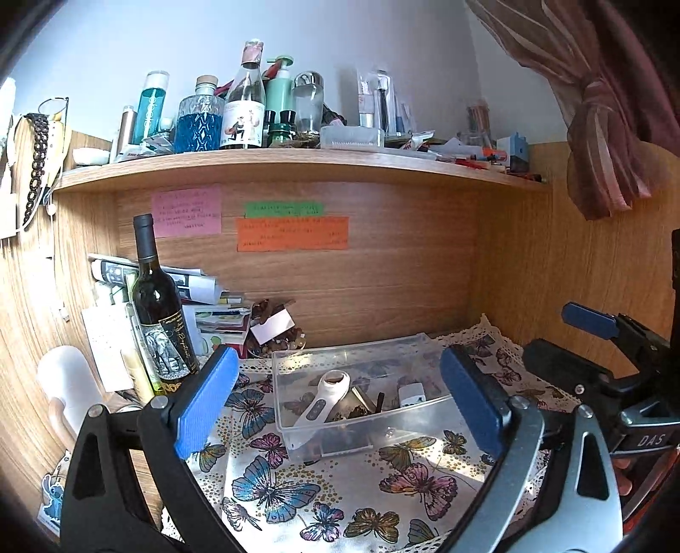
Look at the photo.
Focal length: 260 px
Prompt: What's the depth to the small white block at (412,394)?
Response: I'd estimate 33.2 cm.

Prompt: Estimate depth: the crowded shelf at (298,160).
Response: Looks like 23.8 cm.

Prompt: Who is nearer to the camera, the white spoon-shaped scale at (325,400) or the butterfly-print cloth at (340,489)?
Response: The butterfly-print cloth is in front.

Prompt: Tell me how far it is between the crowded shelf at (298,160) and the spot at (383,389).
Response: Somewhere around 35.4 cm.

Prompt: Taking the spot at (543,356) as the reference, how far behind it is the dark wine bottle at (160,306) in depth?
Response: by 17.1 cm

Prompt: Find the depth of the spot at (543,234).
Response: 36.0 cm or so.

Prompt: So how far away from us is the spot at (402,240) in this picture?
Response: Looks like 52.2 cm.

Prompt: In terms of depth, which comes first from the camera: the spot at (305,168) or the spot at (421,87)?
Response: The spot at (305,168) is the nearer one.

